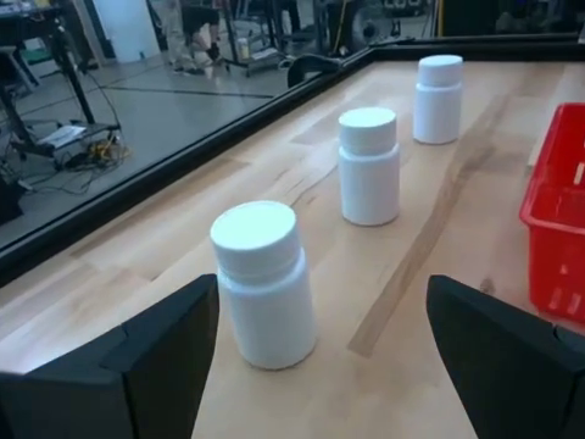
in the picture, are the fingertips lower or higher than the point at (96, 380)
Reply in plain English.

The fingertips are higher in the picture.

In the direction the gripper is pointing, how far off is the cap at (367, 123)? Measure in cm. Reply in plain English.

Along the gripper's pointing direction, the cap at (367, 123) lies ahead of the fingertips by 14.6 centimeters.

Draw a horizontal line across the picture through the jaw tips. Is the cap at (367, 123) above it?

Yes.

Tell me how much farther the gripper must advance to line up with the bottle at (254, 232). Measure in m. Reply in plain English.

Projected onto the approach axis, the distance from the fingertips to the bottle at (254, 232) comes to 0.049 meters.

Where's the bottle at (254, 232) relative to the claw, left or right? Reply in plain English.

Compared with the jaws, the bottle at (254, 232) is off to the left.

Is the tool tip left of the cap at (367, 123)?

Yes.

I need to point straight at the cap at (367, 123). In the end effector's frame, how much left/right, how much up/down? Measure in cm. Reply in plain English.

The sideways and vertical offset from the gripper's axis to the cap at (367, 123) is 3.6 centimeters to the right and 3.1 centimeters up.

